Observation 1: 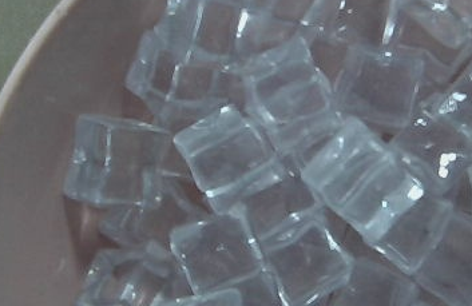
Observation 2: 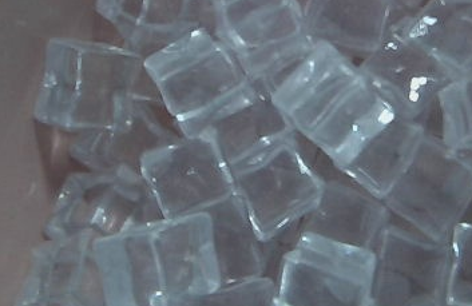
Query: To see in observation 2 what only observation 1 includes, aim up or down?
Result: up
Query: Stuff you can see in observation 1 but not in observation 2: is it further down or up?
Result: up
